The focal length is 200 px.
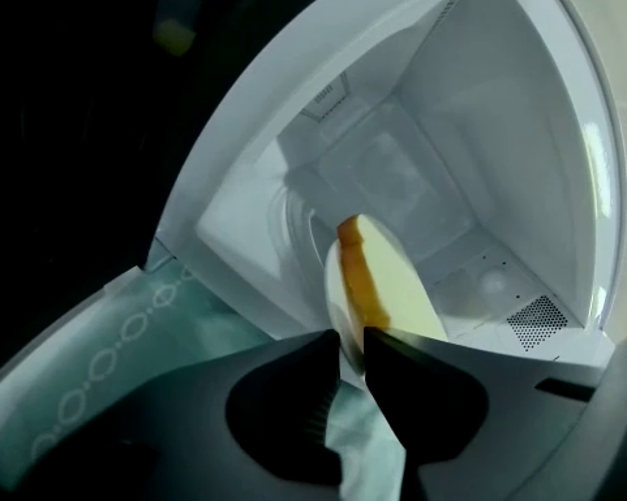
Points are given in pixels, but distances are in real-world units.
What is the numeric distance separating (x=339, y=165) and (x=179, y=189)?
26.9cm

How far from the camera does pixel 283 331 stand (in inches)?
5.11

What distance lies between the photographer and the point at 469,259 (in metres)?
0.259

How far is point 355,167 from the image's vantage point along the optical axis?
29.8cm

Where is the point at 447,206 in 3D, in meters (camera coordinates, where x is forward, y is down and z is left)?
(0.290, -0.077, -0.234)

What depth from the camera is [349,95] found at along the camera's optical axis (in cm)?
20.4

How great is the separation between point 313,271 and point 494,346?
22.0 centimetres

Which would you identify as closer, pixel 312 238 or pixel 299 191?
pixel 312 238

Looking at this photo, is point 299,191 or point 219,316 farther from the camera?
point 299,191

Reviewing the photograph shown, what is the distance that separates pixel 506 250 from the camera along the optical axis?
209 mm

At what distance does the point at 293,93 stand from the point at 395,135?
26.5 centimetres

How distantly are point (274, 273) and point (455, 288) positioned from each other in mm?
271

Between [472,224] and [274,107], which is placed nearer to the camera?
[274,107]

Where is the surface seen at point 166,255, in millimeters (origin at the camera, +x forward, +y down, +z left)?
(113, 4, 93)

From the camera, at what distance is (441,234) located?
0.318 m

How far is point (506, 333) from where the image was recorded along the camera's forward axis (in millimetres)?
151

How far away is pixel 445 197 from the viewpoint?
28.4 centimetres
